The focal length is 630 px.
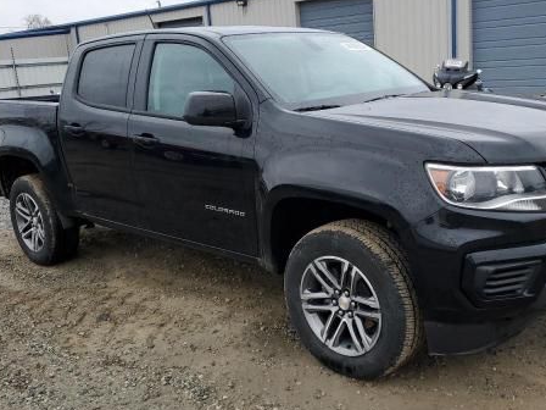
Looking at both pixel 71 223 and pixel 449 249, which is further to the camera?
pixel 71 223

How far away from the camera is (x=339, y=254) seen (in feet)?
10.1

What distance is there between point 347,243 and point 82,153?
2412mm

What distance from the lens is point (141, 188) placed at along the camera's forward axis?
4.18 meters

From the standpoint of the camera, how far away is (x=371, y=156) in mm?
2900

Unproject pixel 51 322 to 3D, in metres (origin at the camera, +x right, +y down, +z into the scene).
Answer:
(-1.49, 0.79, 4.29)

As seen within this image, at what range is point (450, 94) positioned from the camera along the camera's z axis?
392cm

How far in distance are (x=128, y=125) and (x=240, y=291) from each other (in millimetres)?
1394

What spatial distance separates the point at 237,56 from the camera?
3.68m

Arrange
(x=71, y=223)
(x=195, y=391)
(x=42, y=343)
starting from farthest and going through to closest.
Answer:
1. (x=71, y=223)
2. (x=42, y=343)
3. (x=195, y=391)

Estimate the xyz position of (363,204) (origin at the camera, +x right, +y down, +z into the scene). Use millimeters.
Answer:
(424, -3, 2902)

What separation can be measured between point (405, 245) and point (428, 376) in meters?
0.85

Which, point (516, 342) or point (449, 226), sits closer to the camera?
point (449, 226)

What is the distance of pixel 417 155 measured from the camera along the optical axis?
9.04ft

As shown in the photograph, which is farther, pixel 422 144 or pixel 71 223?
pixel 71 223

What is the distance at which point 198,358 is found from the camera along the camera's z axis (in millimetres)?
3634

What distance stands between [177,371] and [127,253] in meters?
2.31

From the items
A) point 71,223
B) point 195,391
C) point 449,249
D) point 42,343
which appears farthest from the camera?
point 71,223

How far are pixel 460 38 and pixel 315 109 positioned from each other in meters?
11.3

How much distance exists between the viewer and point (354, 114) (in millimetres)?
3261

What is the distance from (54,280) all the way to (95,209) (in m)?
0.85

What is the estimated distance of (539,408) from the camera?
289cm

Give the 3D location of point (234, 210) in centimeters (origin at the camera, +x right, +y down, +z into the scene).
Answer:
(-22, 3, 363)
